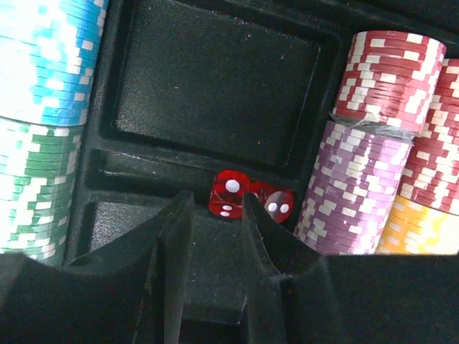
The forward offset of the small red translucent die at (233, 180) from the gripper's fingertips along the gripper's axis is 12 millimetres.
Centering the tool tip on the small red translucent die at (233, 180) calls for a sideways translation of 8 millimetres to the right.
